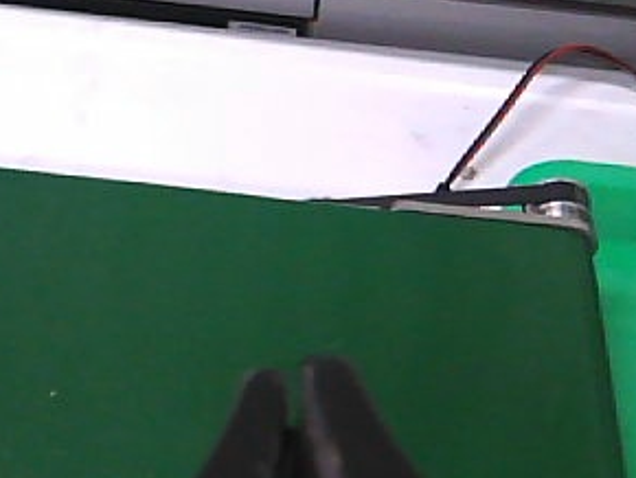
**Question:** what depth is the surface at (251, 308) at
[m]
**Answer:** 0.38 m

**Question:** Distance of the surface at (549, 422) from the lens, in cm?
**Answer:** 36 cm

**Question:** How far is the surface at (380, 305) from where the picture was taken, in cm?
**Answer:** 39 cm

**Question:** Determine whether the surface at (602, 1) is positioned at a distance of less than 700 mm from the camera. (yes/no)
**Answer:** yes

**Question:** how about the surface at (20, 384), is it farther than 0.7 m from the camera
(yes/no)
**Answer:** no

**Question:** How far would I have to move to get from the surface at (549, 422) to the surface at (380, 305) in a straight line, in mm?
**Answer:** 68 mm

